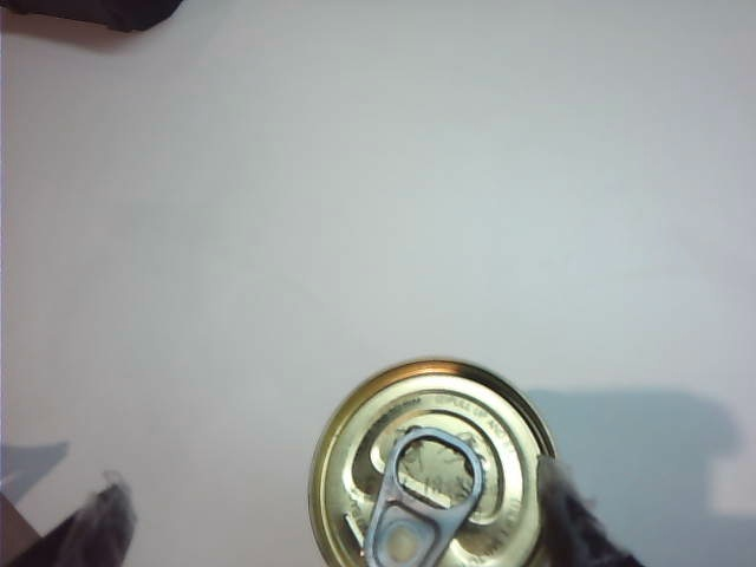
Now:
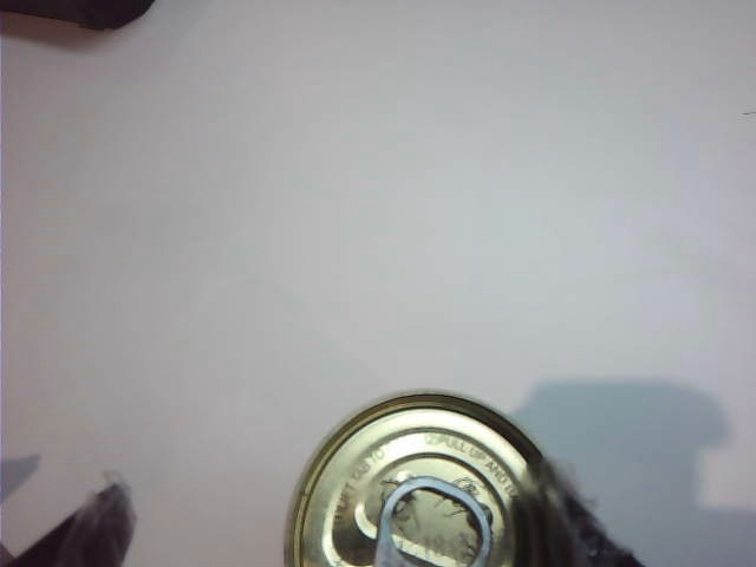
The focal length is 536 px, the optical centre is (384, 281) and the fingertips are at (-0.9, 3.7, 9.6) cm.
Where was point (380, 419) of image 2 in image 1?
[400, 382]
